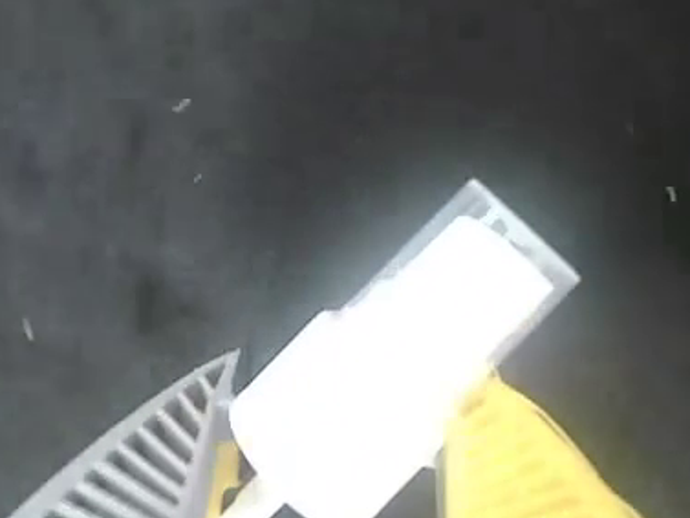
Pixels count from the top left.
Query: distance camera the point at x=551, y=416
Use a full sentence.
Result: Relative to the camera, the point at x=551, y=416 sits at a depth of 144mm.
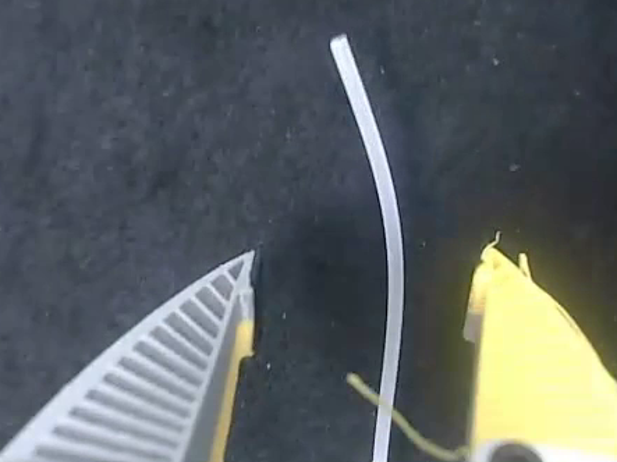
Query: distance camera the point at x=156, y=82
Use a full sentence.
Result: Relative to the camera, the point at x=156, y=82 sits at a depth of 123mm.
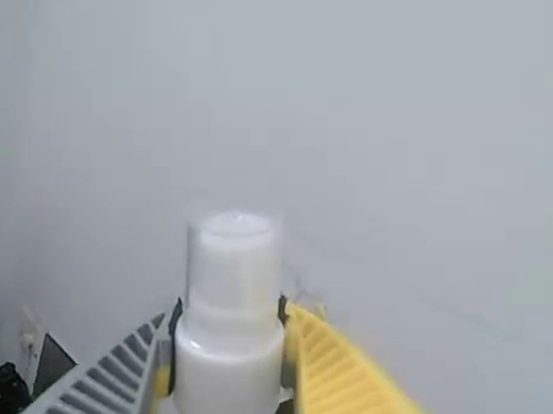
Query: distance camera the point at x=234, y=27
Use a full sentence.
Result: Relative to the camera, the point at x=234, y=27 sits at a depth of 593mm.
